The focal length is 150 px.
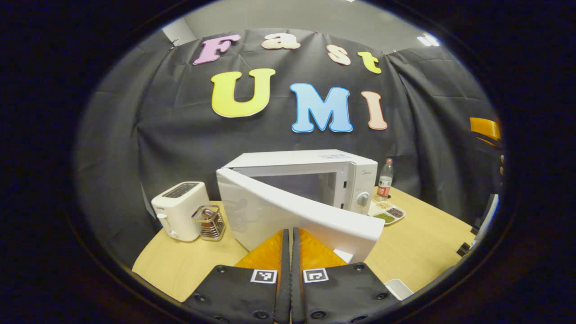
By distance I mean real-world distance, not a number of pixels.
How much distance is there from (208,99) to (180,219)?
0.65 m

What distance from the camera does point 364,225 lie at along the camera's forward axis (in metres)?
0.11

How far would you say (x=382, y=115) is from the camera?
79.3 centimetres

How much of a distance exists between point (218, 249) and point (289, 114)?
28.74 inches

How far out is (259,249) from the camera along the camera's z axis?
100 mm

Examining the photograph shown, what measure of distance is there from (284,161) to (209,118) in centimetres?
50.9

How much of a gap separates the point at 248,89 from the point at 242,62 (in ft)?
0.82

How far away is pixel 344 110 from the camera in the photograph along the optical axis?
750 millimetres

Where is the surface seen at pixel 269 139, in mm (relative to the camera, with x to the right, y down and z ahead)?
(-93, -142, 704)

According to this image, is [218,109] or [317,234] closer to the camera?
[317,234]

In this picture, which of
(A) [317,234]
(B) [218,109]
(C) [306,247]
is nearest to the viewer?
(C) [306,247]

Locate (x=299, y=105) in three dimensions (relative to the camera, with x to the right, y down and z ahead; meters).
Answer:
(0.064, -0.357, 0.703)

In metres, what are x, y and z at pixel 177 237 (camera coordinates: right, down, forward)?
(-0.378, 0.283, 0.320)

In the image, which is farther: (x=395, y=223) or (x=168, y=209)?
(x=395, y=223)

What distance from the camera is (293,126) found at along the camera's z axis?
718 millimetres

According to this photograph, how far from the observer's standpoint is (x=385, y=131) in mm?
806

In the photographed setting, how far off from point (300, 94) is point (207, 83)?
1.753 feet

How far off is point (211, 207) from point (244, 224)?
0.27 metres

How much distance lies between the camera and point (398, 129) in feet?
2.70

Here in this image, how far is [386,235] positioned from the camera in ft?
1.14

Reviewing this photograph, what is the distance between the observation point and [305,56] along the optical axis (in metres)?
0.67

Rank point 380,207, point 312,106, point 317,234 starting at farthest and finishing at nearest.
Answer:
point 312,106, point 380,207, point 317,234

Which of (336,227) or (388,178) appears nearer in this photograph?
(336,227)
